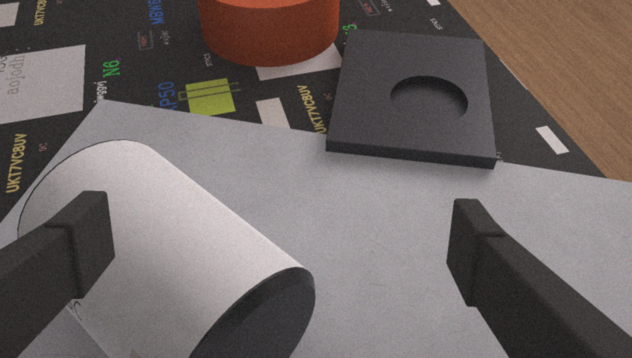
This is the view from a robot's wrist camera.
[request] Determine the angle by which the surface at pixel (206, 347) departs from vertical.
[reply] Around 39°.
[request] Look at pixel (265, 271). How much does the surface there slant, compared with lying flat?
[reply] Around 23°.
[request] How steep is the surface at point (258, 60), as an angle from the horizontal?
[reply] Around 90°.
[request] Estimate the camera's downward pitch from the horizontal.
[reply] Around 48°.
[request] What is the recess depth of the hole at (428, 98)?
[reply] Around 0.6 centimetres.
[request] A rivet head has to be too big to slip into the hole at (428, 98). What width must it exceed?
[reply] Around 5.1 centimetres.
